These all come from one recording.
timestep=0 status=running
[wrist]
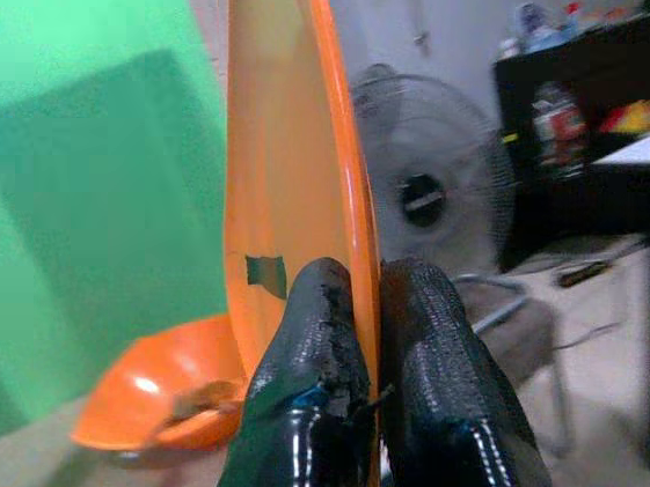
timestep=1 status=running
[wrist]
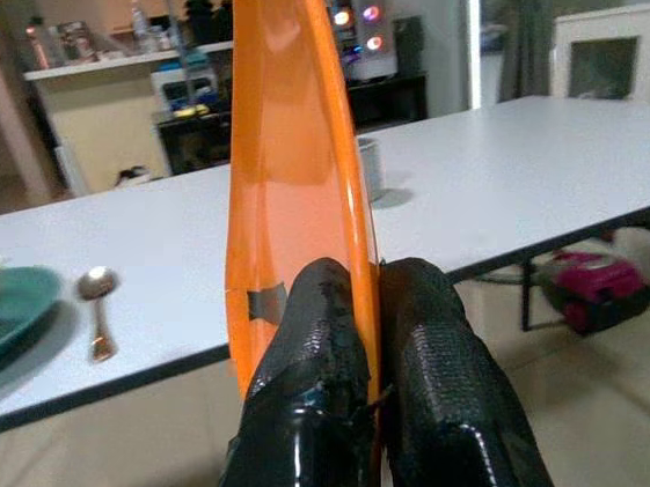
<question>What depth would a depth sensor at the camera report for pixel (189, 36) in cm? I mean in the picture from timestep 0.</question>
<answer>56.9</answer>
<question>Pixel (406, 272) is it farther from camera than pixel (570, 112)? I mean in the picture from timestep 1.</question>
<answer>no</answer>
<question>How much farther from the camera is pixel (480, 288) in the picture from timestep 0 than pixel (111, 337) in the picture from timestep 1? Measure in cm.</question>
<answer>60.5</answer>
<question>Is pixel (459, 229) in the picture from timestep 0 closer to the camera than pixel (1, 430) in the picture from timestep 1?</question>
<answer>no</answer>
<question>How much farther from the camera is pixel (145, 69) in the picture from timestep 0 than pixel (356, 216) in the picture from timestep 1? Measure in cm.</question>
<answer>47.8</answer>
